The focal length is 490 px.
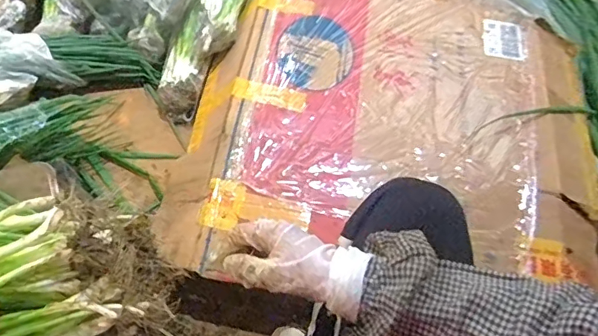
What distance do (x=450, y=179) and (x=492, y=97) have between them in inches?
8.59

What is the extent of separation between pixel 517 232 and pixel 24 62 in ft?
3.218

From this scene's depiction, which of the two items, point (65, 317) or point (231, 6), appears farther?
point (231, 6)

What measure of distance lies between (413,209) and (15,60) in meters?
0.867

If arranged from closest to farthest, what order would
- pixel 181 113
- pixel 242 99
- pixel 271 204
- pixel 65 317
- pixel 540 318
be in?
pixel 540 318, pixel 65 317, pixel 271 204, pixel 242 99, pixel 181 113

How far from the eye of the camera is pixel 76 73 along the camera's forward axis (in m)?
1.020

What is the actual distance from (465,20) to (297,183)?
1.855 ft

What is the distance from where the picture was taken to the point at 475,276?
16.02 inches

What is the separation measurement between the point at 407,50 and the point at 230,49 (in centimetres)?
36.1

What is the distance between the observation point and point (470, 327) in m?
0.368

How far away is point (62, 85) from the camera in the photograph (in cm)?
101.0

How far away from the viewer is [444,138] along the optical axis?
90.0cm

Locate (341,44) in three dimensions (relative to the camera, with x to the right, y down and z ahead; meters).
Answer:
(0.081, -0.246, 1.012)

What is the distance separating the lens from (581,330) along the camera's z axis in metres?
0.342

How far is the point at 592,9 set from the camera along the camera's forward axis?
124.1 cm

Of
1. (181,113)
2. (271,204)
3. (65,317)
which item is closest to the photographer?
(65,317)

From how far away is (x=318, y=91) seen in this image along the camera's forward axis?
935 millimetres

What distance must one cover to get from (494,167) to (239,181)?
437 mm

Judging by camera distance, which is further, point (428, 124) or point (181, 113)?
point (181, 113)

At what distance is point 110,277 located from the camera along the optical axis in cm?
48.2

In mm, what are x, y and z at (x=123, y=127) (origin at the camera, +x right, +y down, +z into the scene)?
(-365, -84, 994)

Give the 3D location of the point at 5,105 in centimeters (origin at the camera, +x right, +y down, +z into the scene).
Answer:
(-57.4, -12.3, 91.7)

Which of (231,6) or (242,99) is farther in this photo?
(231,6)
